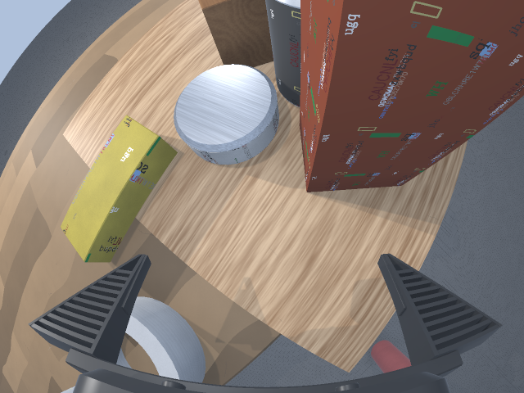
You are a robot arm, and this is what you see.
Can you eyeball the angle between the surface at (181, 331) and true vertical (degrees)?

0

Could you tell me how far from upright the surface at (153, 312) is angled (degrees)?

0

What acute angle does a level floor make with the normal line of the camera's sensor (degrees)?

75

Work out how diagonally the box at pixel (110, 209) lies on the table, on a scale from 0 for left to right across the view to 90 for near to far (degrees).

56

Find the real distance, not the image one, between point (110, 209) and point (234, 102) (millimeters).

128

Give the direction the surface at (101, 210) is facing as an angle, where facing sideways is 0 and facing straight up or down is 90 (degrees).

90

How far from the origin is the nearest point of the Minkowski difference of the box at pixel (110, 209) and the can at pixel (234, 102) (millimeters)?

14

